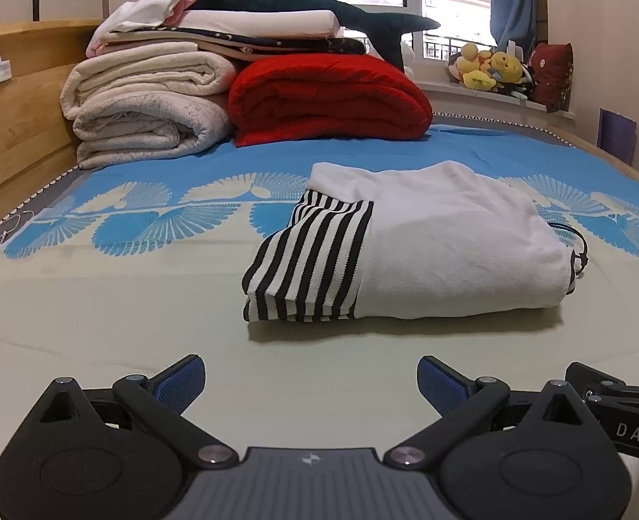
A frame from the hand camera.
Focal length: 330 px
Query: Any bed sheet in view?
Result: Yep
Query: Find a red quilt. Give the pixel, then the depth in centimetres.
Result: column 330, row 99, 76.9 cm
